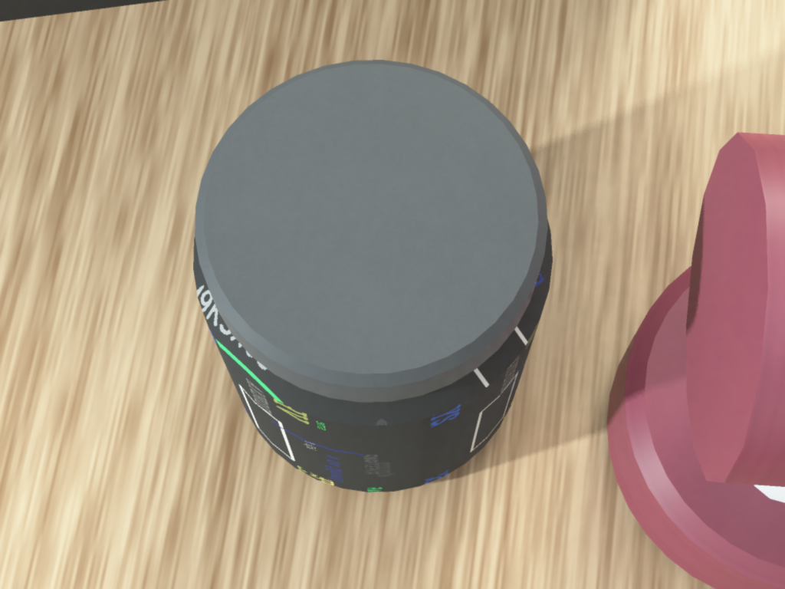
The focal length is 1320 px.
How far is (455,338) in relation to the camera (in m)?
0.242

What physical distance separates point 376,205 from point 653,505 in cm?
10.5

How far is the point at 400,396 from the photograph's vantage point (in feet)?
0.820

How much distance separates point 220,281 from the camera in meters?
0.246

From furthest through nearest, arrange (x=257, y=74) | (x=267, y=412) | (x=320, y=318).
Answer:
(x=257, y=74) → (x=267, y=412) → (x=320, y=318)

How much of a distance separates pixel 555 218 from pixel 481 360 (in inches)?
4.40

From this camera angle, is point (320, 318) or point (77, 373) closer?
point (320, 318)

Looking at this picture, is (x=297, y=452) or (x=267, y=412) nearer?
(x=267, y=412)

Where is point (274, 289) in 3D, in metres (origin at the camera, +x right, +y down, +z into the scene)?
(-0.022, -0.001, 0.246)

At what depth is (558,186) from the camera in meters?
0.358

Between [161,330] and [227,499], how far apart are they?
4.8 cm

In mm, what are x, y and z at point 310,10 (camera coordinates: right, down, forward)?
(-23, -80, 375)

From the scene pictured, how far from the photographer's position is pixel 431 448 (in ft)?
0.944

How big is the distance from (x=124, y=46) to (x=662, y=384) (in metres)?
0.178

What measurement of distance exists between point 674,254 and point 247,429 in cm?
12.1

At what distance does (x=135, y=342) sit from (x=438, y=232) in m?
0.123

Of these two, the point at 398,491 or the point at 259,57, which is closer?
the point at 398,491

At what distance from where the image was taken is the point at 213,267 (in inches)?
9.73

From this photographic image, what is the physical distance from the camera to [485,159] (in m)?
0.254

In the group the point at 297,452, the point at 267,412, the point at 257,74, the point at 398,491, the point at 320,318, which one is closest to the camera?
the point at 320,318

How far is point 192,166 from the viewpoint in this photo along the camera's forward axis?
1.181 feet

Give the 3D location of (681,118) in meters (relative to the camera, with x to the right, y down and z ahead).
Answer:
(0.080, -0.048, 0.364)

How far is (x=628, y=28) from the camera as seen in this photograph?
0.373 meters
